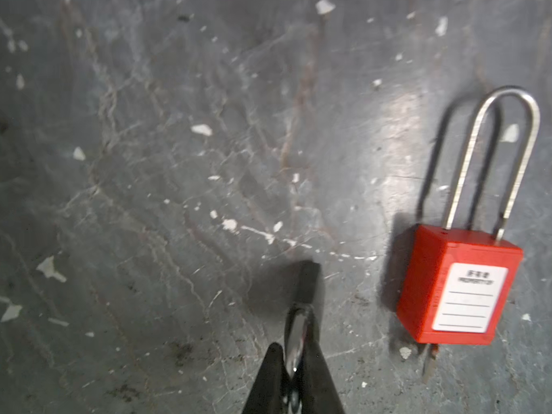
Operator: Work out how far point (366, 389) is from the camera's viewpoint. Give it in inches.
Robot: approximately 5.7 in
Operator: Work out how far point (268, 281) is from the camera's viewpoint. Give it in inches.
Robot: approximately 4.9 in
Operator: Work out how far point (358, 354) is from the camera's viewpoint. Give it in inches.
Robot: approximately 5.5 in
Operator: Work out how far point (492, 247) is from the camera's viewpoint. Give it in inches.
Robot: approximately 4.2 in
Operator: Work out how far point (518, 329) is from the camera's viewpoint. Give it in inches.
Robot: approximately 5.7 in
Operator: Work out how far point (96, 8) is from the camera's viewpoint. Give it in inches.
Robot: approximately 3.7 in
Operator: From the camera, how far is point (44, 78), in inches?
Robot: approximately 3.8 in
